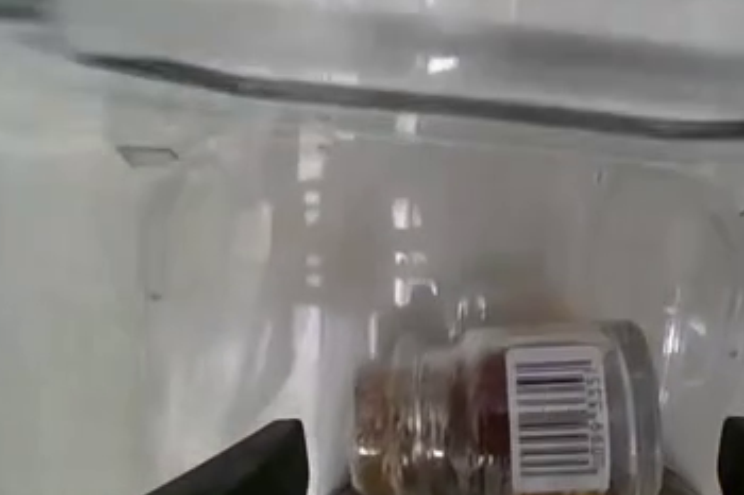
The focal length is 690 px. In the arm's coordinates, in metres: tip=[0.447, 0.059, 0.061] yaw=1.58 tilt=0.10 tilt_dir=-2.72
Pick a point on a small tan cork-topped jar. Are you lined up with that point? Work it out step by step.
Small tan cork-topped jar: at (506, 421)
Where the gripper would land: (515, 386)
Offset right in the picture ≈ -0.002 m
Offset up in the picture ≈ -0.006 m
Picture right, in the arm's axes = (cos(yaw), sin(yaw)) = (cos(1.58), sin(1.58)) = (-0.009, 1.000)
Picture up, in the arm's axes = (-sin(yaw), cos(yaw)) = (-1.000, -0.009)
Move = offset right × picture right + offset up × picture up = -0.002 × (-0.009, 1.000) + (-0.006) × (-1.000, -0.009) = (0.006, -0.002) m
Target = tip + move = (0.447, 0.059) + (0.006, -0.002) = (0.453, 0.057) m
Distance to move = √(0.006² + (-0.002)²) = 0.006 m
Lined up (within 0.02 m)? 0.006 < 0.02, so yes
